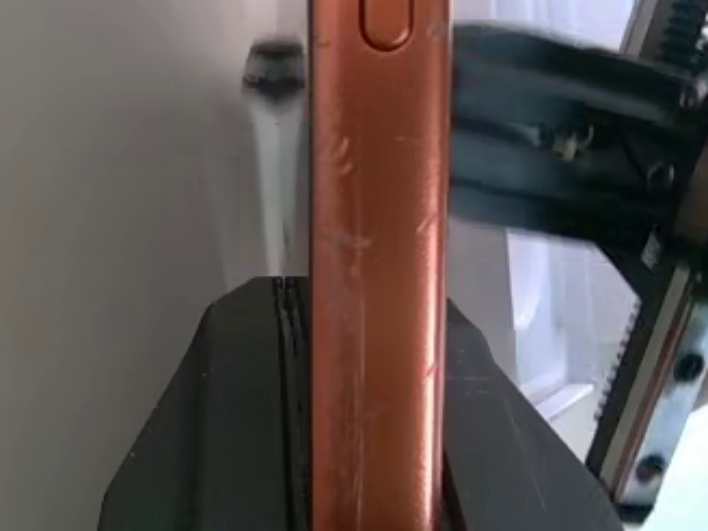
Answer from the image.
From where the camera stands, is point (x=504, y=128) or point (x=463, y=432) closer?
It's point (x=463, y=432).

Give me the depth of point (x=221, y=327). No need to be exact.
Its depth is about 3 inches.

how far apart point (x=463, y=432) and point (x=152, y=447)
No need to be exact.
I'd say 1 inch.

